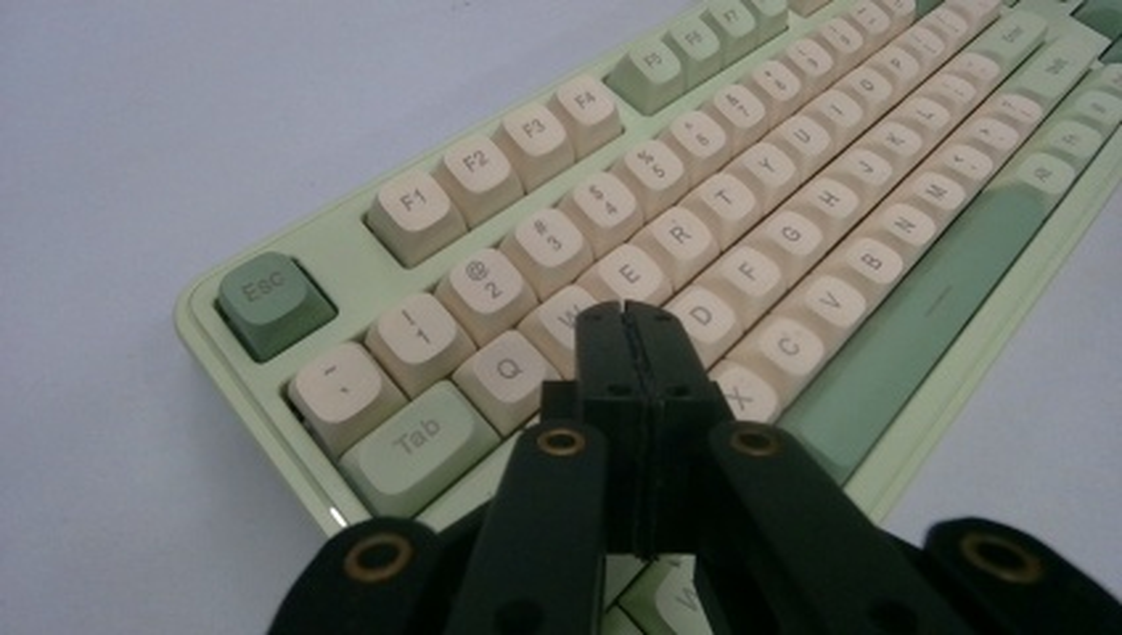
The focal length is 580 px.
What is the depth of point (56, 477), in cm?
13.3
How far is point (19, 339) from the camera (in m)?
0.150
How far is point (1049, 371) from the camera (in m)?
0.169
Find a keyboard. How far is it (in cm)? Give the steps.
Location: (819, 173)
Endpoints: (201, 276), (1068, 251)
Apparent span = sqrt((1068 - 201)^2 + (276 - 251)^2) = 867 px
Actual span ≈ 23.3 cm
Distance from the camera = focal length * actual span / apparent span = 580 * 23.3 / 867 = 15.6 cm
